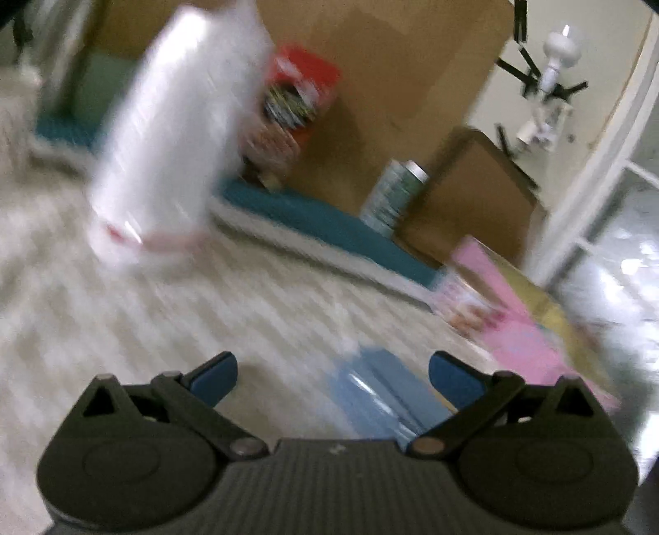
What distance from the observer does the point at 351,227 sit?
439mm

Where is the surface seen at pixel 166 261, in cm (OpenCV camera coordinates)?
(-10.1, -0.9, 16.1)

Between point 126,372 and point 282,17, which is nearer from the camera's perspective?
point 126,372

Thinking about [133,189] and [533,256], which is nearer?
[133,189]

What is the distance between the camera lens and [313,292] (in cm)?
24.1

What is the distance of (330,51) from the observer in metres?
0.370

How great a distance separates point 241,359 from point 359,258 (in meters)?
0.213

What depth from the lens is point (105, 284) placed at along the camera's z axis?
0.135 metres

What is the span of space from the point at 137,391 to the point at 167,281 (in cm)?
10.4

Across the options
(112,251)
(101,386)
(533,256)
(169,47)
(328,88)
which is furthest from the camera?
(533,256)

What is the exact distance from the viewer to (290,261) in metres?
0.260

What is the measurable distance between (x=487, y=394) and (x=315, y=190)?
1.544 feet

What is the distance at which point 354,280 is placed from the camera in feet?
0.969

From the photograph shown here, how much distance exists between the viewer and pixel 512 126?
49.6 cm

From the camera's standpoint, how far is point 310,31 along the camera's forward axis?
13.63 inches

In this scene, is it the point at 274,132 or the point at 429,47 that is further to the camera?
the point at 429,47

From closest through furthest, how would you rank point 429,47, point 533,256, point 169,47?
point 169,47
point 429,47
point 533,256

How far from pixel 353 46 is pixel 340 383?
460 millimetres

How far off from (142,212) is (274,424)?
0.418 feet

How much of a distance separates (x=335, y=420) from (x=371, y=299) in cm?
14.2

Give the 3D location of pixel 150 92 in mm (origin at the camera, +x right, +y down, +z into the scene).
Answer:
(-90, -90, 108)

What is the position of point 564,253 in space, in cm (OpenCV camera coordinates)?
(59.7, -6.3, 64.1)

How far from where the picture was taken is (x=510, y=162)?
0.524 metres
